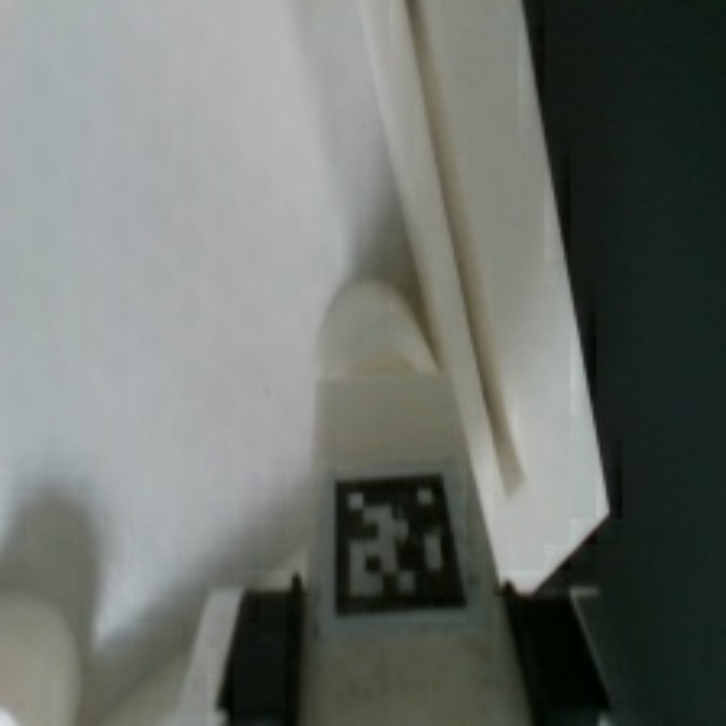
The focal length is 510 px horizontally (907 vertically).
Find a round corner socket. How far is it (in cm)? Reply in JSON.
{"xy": [384, 319], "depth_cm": 13.6}
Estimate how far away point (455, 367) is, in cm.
12.7
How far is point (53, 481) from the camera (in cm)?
14.1
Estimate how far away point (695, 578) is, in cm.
18.9
